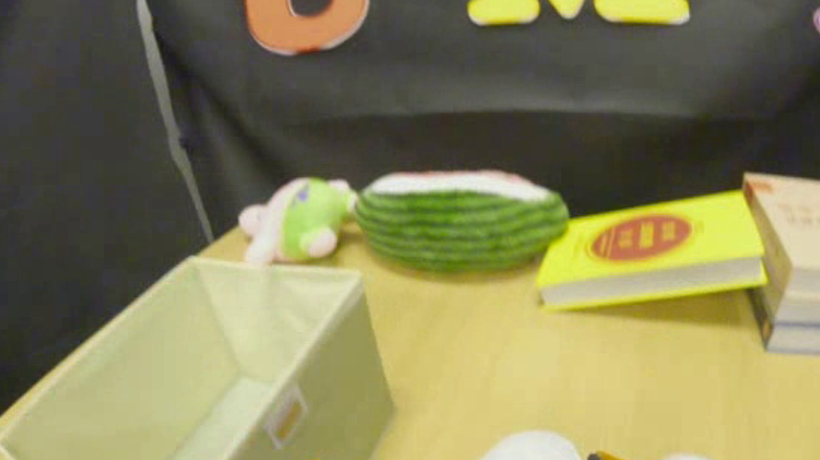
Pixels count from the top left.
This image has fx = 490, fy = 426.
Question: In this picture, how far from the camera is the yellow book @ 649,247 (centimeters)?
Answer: 55.1 centimeters.

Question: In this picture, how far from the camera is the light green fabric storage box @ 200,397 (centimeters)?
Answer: 44.3 centimeters.

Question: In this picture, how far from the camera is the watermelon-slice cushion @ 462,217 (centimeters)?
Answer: 59.6 centimeters.

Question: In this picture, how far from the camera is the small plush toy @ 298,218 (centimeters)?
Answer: 68.3 centimeters.

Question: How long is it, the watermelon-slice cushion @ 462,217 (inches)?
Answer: 11.3 inches.

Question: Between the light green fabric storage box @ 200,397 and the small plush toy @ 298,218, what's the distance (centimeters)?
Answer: 34.3 centimeters.

